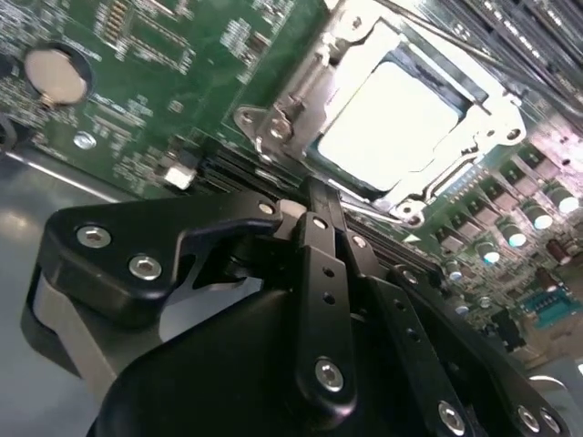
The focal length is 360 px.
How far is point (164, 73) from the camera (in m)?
0.14
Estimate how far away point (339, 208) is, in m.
0.14
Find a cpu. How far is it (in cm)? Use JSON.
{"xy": [388, 115], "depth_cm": 13.7}
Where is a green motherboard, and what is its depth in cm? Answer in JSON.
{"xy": [136, 118], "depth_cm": 14.7}
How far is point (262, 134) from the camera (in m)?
0.15
